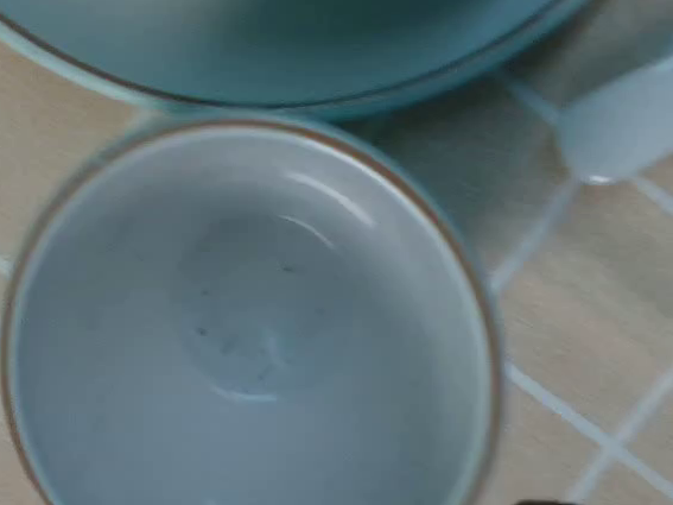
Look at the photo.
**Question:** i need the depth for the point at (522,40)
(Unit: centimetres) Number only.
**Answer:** 20.7

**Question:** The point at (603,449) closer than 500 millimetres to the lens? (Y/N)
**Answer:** Y

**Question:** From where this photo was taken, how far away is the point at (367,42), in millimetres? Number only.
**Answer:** 210

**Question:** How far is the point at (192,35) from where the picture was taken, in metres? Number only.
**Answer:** 0.207

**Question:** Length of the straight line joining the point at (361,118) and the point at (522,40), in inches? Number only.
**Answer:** 1.3

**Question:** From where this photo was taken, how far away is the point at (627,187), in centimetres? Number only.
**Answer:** 22.3

